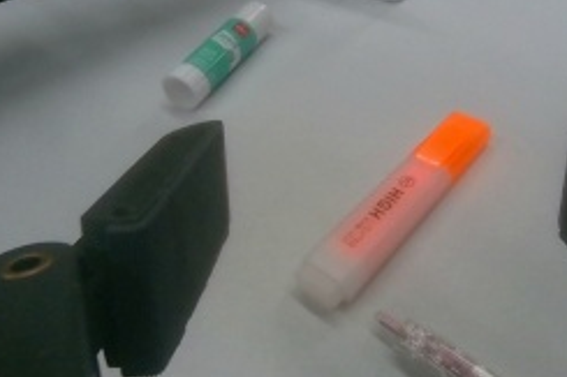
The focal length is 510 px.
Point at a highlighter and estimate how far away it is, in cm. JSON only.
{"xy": [348, 257], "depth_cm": 19.7}
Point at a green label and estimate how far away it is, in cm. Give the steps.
Pixel: (227, 45)
Edges: (211, 37), (237, 63)
Apparent size = √((237 - 211)² + (63 - 37)²) = 37 px
Actual size ≈ 2.3 cm
Depth = focal length × actual size / apparent size = 510 × 2.3 / 37 = 31.7 cm
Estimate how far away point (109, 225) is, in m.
0.06
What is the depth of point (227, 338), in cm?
19.2
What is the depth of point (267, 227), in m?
0.23
